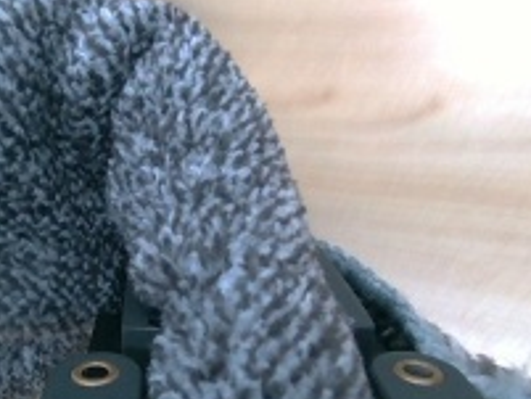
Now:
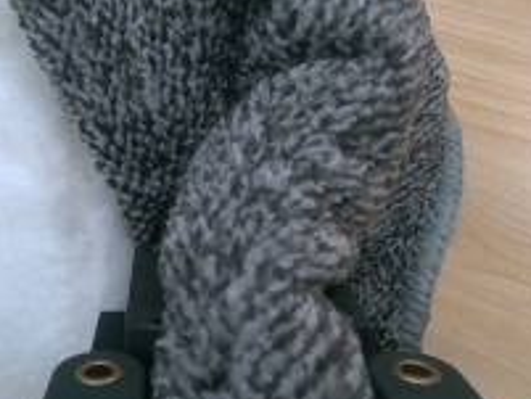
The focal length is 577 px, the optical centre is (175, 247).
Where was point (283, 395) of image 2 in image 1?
moved
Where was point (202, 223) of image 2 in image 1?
moved
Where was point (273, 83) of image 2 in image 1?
moved
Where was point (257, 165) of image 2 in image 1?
moved
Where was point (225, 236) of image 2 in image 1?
moved
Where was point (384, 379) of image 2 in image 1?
on the gripper
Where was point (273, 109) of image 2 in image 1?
moved
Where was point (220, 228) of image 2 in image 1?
moved
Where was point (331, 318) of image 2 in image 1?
on the gripper
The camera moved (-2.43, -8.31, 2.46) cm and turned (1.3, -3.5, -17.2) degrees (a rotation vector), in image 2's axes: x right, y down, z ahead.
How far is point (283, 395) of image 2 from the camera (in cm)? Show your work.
Match in image 1: it moved, so can't triangulate
Depth by eye ≈ 6.6 cm
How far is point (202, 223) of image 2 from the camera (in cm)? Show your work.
Match in image 1: it moved, so can't triangulate
Depth by eye ≈ 8.1 cm
